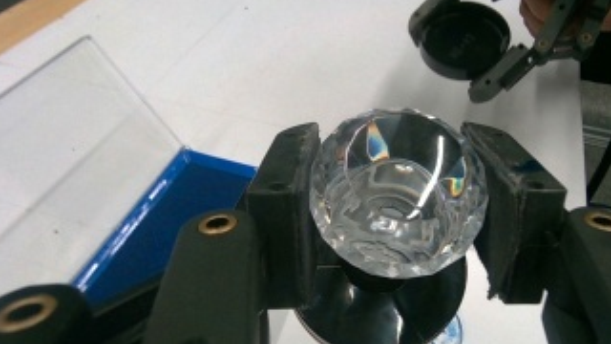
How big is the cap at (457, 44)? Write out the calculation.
Actual span: about 5.6 cm
Endpoints: (428, 66), (500, 15)
Apparent span = sqrt((500 - 428)^2 + (66 - 15)^2) = 88 px
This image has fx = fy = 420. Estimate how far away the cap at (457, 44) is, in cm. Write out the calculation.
Distance from the camera = focal length * actual span / apparent span = 420 * 5.6 / 88 = 26.7 cm
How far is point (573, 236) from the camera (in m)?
0.074
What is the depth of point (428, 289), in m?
0.110
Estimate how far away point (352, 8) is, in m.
0.432
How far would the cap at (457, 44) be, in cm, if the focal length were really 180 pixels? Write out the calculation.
Distance from the camera = focal length * actual span / apparent span = 180 * 5.6 / 88 = 11.5 cm
